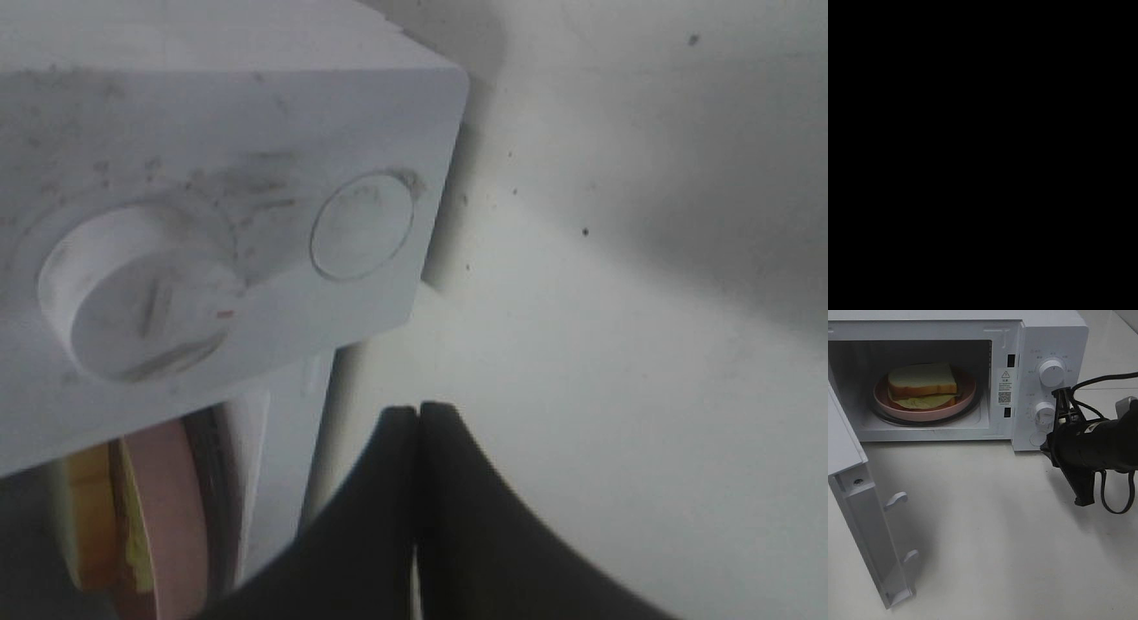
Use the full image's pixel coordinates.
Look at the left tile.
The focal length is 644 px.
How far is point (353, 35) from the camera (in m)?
0.174
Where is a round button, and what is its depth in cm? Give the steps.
Pixel: (363, 227)
Opposite edges: (318, 270), (405, 184)
Span in the image = sqrt((405 - 318)**2 + (270 - 184)**2) = 122 px
Actual span ~ 3.4 cm
Distance from the camera = focal length * actual span / span in the image = 644 * 3.4 / 122 = 17.9 cm
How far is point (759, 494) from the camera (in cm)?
15.8
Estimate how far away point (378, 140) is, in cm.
16.7
